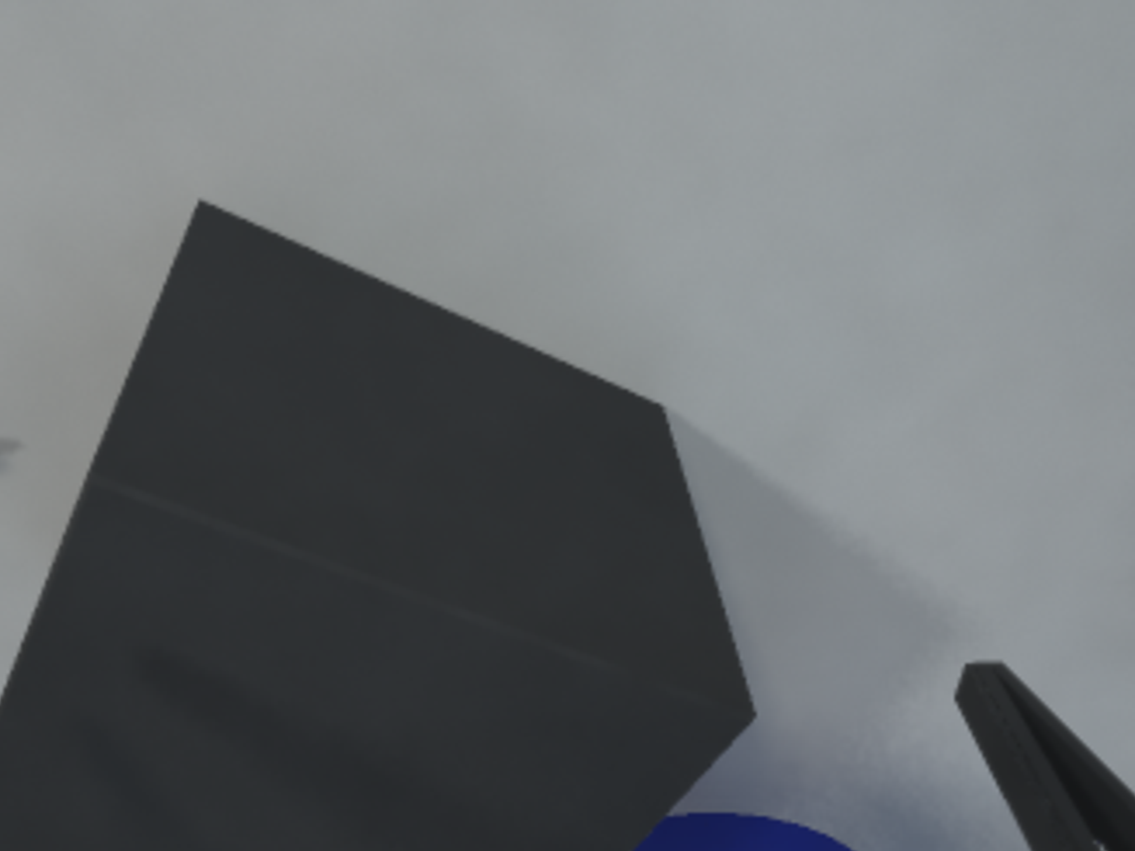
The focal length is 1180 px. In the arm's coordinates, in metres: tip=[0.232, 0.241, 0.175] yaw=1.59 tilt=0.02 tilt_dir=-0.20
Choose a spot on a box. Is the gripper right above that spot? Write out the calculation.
Box: at (345, 654)
Spot straight below the gripper: (440, 267)
Gap right in the picture: about -0.012 m
Gap up in the picture: about -0.015 m
Picture right, in the arm's axes = (cos(yaw), sin(yaw)) = (cos(1.59), sin(1.59)) = (-0.019, 1.000)
Picture up, in the arm's axes = (-sin(yaw), cos(yaw)) = (-1.000, -0.019)
Move = gap right * picture right + gap up * picture up = -0.012 * (-0.019, 1.000) + (-0.015) * (-1.000, -0.019) = (0.015, -0.012) m
Target = tip + move = (0.232, 0.241) + (0.015, -0.012) = (0.247, 0.229) m
Distance to move = sqrt(0.015^2 + (-0.012)^2) = 0.019 m
Lined up (within 0.02 m)? 0.019 < 0.02, so yes
